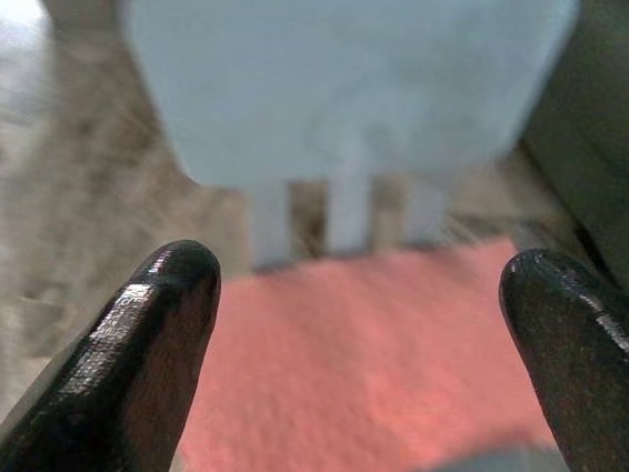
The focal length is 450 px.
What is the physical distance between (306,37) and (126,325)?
32.7cm

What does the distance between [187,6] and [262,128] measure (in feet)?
0.37

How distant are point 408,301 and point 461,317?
57 millimetres

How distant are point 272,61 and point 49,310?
0.72 metres

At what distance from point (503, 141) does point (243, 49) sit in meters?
0.28

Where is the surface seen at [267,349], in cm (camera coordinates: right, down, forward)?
(-4.5, 10.9, 43.1)

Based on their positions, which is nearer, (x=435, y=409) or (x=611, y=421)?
(x=611, y=421)

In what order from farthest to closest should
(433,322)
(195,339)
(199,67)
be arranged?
(433,322) → (199,67) → (195,339)

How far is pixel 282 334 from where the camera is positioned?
1.439ft

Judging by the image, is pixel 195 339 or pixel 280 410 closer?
pixel 195 339

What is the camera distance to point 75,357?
6.2 cm

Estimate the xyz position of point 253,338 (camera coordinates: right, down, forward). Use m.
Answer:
(-0.059, 0.100, 0.438)

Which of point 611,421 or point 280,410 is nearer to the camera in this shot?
point 611,421

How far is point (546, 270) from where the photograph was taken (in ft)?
0.28

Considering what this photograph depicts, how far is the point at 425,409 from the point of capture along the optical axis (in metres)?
0.41

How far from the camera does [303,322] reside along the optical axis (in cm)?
44.6

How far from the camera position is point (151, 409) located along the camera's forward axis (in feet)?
0.23

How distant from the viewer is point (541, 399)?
0.09 metres

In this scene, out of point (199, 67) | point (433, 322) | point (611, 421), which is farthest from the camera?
point (433, 322)

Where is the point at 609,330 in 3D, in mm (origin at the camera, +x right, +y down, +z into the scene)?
(45, 14, 66)

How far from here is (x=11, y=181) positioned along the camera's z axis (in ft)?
3.17

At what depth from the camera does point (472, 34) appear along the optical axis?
1.213 ft

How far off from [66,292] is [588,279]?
3.077 ft
